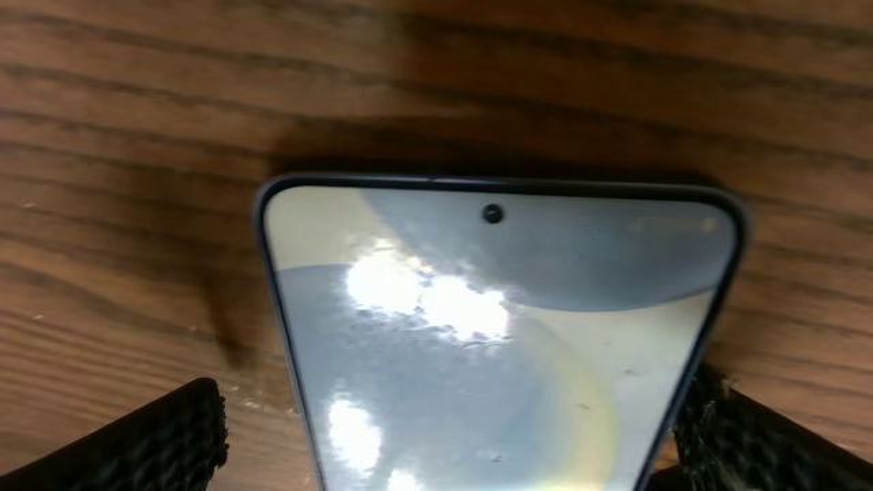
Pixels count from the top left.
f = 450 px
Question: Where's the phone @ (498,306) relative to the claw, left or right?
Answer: Right.

